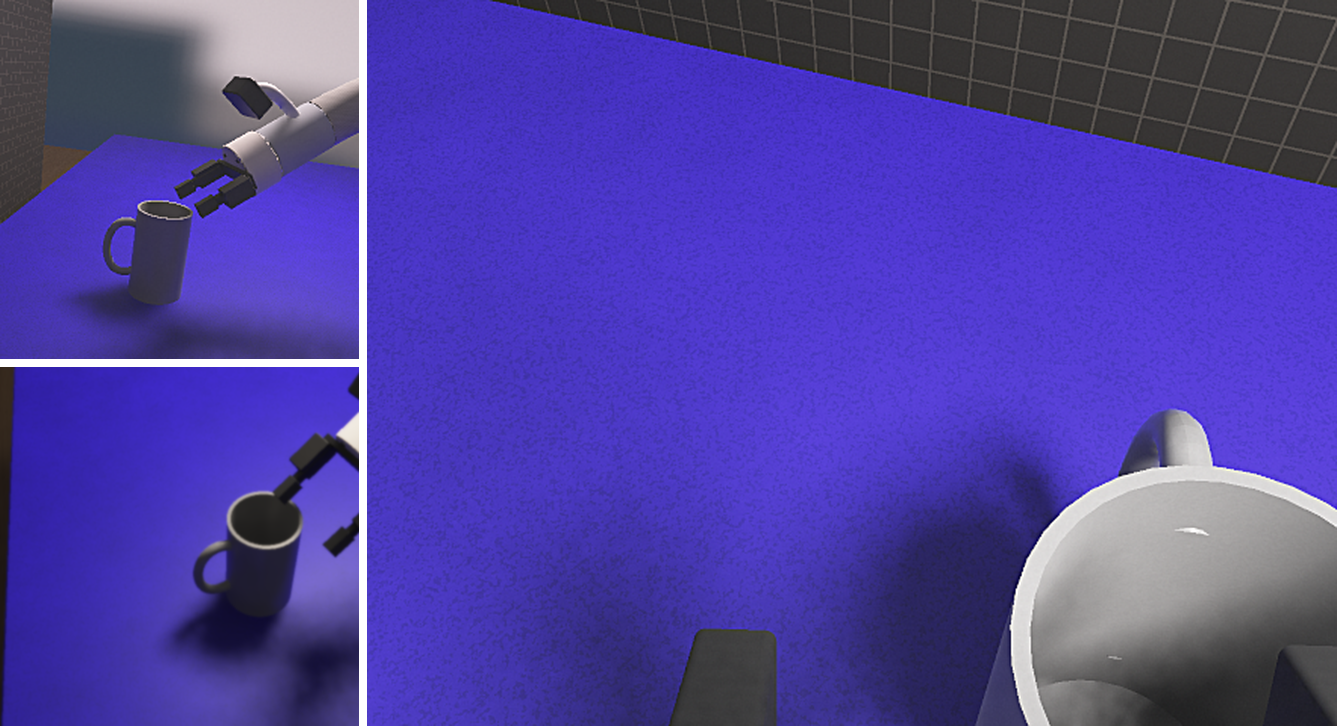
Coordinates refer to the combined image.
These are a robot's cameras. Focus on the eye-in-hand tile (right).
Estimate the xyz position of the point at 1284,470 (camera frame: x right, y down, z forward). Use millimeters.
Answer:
(136, 34, 279)

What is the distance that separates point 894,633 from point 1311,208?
9.44 inches

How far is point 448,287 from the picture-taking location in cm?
33.6

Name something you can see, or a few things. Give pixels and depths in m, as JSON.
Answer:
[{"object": "mug", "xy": [1166, 595], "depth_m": 0.190}]

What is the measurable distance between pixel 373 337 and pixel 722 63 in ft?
0.66

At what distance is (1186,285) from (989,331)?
77 millimetres

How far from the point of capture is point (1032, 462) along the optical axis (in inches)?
11.14

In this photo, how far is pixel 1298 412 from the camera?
0.29m

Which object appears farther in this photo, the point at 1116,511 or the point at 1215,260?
the point at 1215,260

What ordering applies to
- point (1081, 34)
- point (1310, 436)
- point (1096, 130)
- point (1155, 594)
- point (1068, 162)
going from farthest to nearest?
point (1096, 130), point (1081, 34), point (1068, 162), point (1310, 436), point (1155, 594)

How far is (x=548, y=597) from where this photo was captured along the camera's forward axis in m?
0.26

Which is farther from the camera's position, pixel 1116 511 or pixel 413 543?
pixel 413 543

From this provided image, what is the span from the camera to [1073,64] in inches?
25.88

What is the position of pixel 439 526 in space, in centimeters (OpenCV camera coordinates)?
(-12.7, 5.1, 27.4)

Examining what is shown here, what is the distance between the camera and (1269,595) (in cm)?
17.1

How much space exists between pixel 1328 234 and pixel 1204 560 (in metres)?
0.22

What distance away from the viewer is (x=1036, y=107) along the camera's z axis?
0.70 metres

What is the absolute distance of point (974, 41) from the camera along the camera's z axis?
675 millimetres
